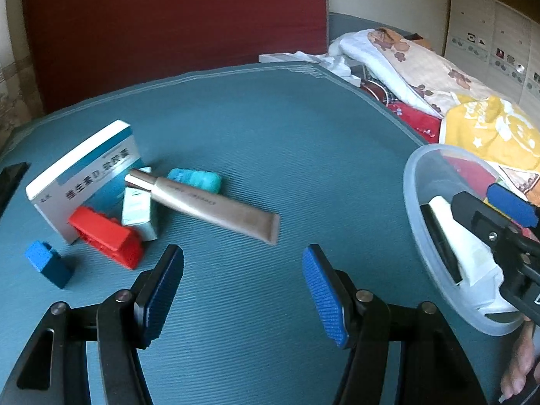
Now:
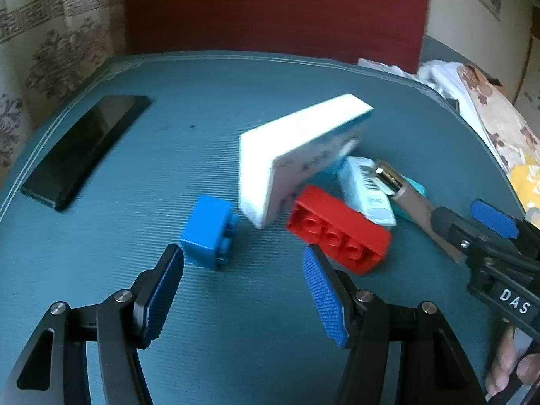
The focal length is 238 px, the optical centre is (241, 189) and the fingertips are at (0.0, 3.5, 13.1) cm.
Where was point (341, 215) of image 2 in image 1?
[96, 225]
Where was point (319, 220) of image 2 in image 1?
[87, 231]
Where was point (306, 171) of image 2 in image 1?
[75, 197]
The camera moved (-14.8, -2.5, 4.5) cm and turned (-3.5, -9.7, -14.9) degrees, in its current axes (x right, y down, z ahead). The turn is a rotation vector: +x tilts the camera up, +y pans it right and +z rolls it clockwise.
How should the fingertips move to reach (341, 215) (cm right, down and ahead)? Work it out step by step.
Same point in image 1: (96, 225)
Lens distortion: too large to triangulate
Depth ~ 13.2 cm
Right of the camera ~ 5.9 cm
Down from the camera ~ 1.5 cm
Offset = (right, down, depth) - fingertips = (5.9, 1.5, 13.2) - (0.0, 3.5, 13.1) = (5.9, -2.0, 0.1) cm
Would the fingertips close on that exact spot? no
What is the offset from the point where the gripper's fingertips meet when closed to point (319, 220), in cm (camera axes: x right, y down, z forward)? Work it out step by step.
Same point in image 1: (87, 231)
Lens distortion: too large to triangulate
Depth ~ 13.9 cm
Right of the camera ~ 4.8 cm
Down from the camera ~ 1.9 cm
Offset = (right, down, depth) - fingertips = (4.8, 1.9, 13.9) - (0.0, 3.5, 13.1) = (4.8, -1.6, 0.8) cm
Would the fingertips close on that exact spot? maybe
